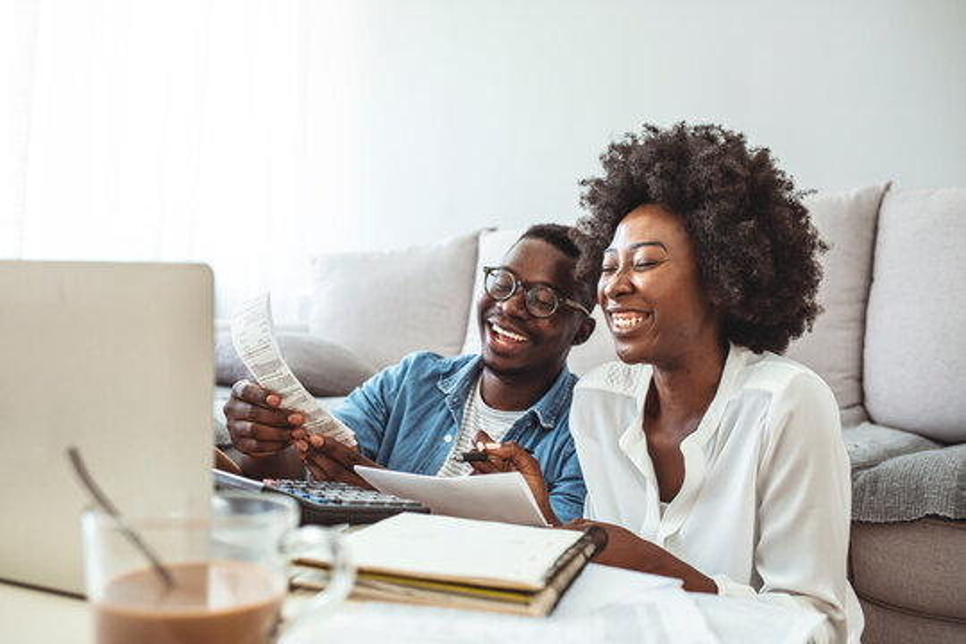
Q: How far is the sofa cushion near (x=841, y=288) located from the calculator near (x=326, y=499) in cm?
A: 139.4
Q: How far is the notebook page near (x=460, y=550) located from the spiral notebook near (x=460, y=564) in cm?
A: 3.6
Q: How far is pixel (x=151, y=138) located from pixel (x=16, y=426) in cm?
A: 217.2
